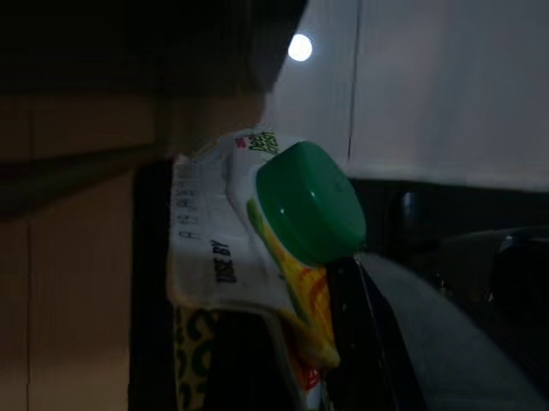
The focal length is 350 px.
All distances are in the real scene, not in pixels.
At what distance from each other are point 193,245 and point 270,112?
0.57 metres

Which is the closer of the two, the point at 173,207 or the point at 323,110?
the point at 173,207

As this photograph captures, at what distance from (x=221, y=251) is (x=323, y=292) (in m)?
0.03

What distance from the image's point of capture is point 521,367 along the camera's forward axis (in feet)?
0.27

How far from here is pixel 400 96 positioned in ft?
2.15

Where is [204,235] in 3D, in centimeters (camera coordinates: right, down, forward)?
(-1.6, 0.7, 7.7)

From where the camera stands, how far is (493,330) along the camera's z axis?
0.438 ft

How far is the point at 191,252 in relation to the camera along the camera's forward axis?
72 millimetres

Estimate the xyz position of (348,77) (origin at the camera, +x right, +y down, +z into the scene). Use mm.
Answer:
(132, -231, 642)

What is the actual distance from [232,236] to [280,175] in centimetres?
2.0

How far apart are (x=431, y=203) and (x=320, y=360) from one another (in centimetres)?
62.1

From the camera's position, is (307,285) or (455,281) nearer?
(307,285)

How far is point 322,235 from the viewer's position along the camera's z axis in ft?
0.26

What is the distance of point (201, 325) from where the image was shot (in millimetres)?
71

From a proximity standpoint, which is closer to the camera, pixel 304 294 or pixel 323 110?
pixel 304 294

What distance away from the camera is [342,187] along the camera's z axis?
92 millimetres

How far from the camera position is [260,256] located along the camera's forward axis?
0.08 meters
